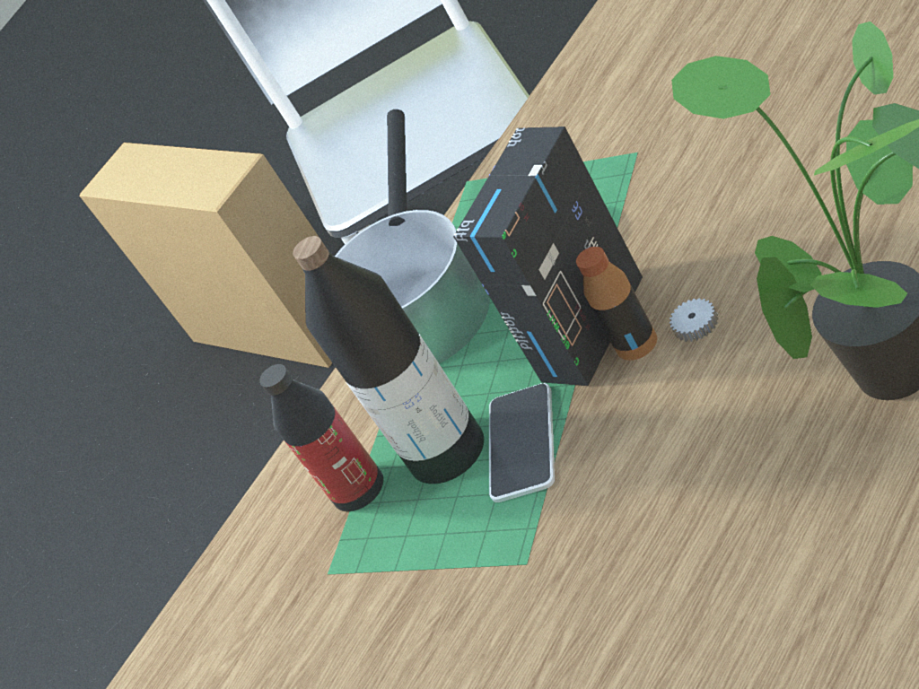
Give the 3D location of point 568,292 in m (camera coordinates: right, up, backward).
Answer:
(0.111, 0.053, -1.748)

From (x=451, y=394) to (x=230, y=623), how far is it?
0.333 m

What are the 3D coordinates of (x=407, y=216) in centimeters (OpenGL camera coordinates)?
(-5.9, 14.7, -197.6)

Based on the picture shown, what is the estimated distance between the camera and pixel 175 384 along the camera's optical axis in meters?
3.768

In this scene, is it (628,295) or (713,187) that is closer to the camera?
(628,295)

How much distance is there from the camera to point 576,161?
1.747 metres

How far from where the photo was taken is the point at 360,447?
179.3 centimetres

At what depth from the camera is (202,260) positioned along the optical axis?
11.433ft

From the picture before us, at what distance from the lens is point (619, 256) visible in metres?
1.825

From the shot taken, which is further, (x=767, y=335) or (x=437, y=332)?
(x=437, y=332)

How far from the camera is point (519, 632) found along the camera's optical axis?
160.4 cm

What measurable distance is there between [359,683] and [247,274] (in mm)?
1865

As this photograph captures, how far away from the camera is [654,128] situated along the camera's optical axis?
6.693 feet

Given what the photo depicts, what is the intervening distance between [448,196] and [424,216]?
72.73 inches

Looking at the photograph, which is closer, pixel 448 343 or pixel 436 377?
pixel 436 377

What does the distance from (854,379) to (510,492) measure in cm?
35.9

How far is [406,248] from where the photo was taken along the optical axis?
2010 millimetres
